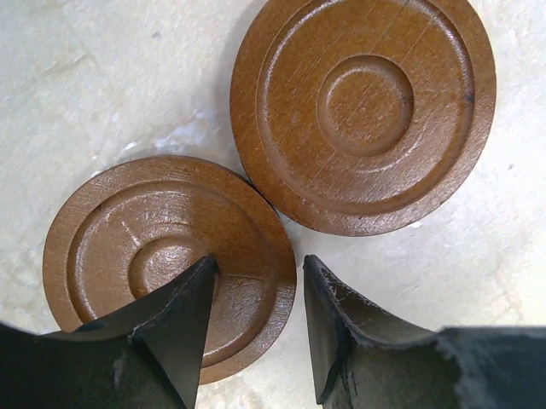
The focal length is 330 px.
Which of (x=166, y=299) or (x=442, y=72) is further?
(x=442, y=72)

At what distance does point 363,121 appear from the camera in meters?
0.141

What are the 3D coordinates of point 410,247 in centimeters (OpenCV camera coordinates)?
(6.5, 2.0, 16.1)

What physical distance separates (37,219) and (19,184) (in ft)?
0.054

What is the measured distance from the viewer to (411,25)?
12.9 cm

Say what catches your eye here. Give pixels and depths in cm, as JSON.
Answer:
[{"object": "dark coaster", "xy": [166, 264], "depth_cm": 14.8}]

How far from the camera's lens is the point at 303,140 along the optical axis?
0.453 ft

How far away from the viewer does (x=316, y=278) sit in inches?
4.47

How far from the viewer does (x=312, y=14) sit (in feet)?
0.411

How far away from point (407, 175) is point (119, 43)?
13.1 centimetres

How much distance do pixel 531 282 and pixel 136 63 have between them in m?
0.216

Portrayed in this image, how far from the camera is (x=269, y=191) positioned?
0.460ft

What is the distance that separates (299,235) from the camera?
0.155 metres

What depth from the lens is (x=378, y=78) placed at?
136mm

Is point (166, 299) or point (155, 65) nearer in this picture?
point (166, 299)

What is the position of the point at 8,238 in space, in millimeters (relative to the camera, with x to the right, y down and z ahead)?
(-120, 14, 147)

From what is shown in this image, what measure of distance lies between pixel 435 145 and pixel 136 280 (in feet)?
0.475
